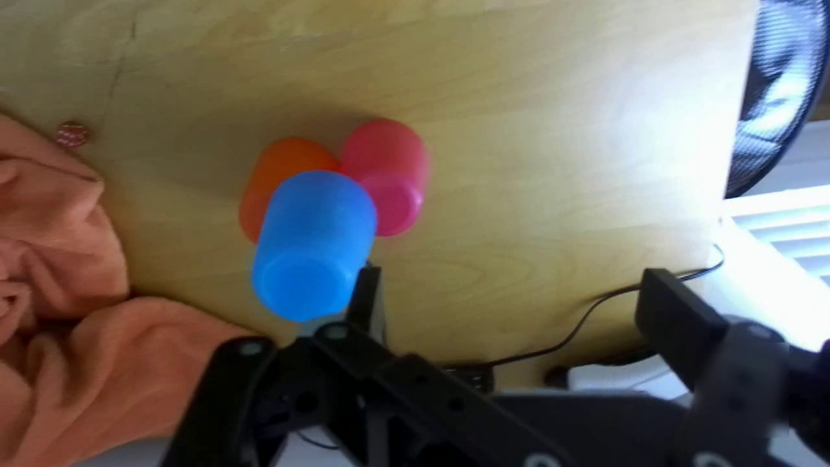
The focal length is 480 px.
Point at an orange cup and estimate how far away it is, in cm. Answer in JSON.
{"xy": [292, 156], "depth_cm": 37.1}
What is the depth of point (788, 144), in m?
0.807
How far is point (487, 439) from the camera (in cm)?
7.3
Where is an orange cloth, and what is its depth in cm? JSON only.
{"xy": [105, 355], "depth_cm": 40.7}
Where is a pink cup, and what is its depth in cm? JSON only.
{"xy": [384, 161], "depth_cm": 33.5}
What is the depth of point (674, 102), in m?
0.390
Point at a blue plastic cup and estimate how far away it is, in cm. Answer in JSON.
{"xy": [321, 216], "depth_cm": 27.7}
